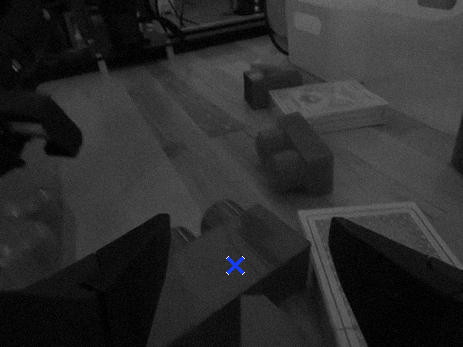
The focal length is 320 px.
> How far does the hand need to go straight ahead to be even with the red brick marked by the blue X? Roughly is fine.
2 cm
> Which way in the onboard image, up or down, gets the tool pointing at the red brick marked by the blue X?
Down
